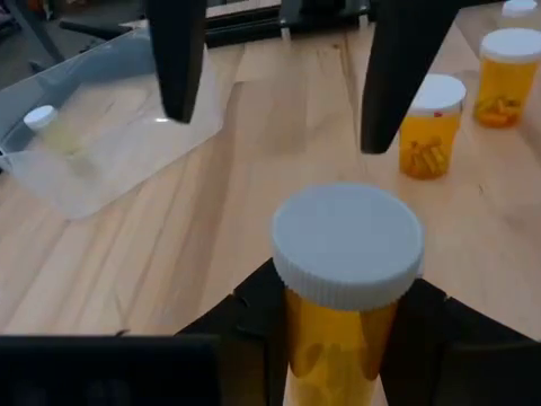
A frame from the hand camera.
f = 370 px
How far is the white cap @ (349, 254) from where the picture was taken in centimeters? 6.0
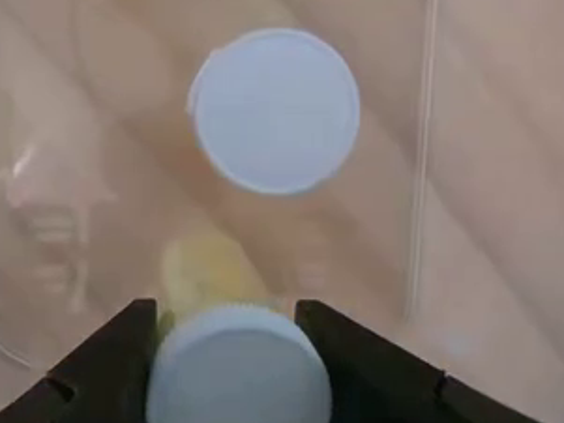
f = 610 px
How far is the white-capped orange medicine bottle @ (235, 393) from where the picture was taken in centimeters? 8.1
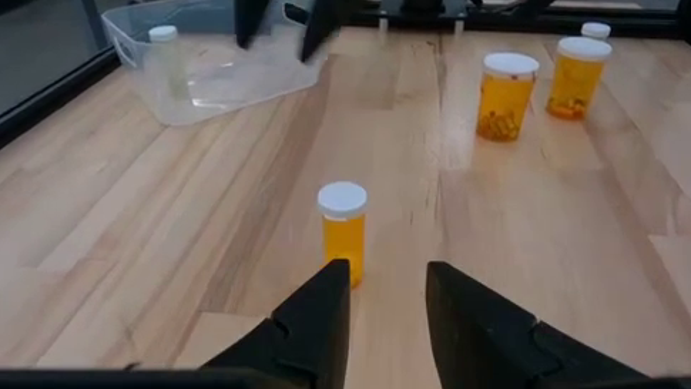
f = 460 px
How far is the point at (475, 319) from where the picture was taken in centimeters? 7.4
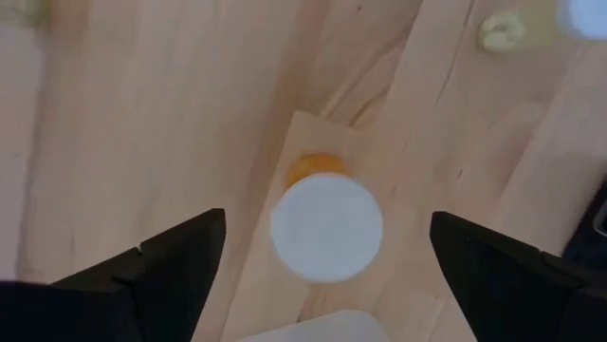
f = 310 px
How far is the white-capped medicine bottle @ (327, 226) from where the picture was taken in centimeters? 12.2
